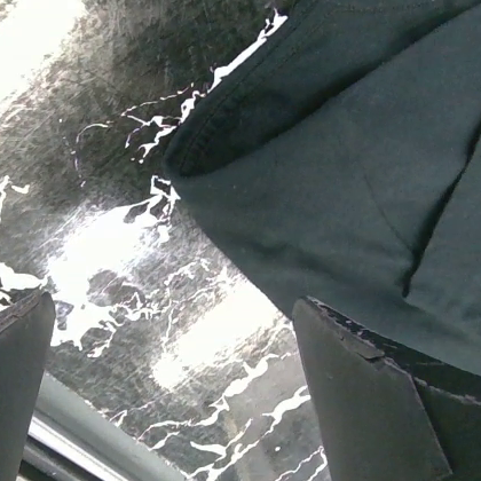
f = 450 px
- approach-axis distance from fingertips to the black cloth at (362,166): 2.7 inches
- lateral correction for the black cloth at (362,166): right
